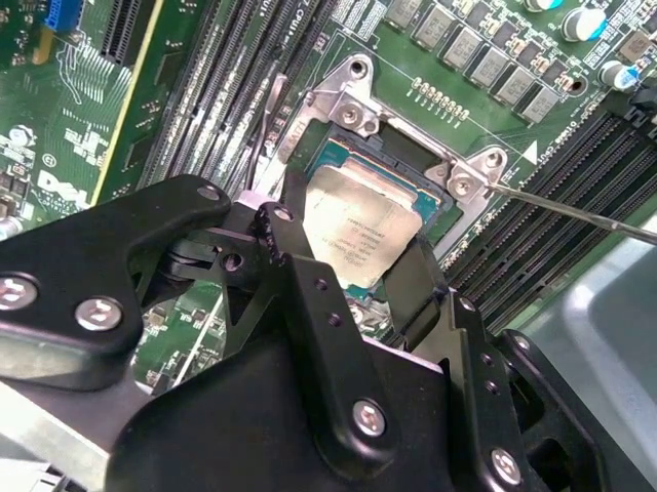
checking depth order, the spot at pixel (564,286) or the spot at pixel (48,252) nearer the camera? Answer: spot at pixel (48,252)
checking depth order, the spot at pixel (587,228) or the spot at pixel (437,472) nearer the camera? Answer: spot at pixel (437,472)
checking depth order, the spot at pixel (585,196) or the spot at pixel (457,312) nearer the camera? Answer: spot at pixel (457,312)
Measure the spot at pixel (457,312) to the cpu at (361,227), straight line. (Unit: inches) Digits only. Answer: 1.9
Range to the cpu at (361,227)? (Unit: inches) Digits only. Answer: 5.8
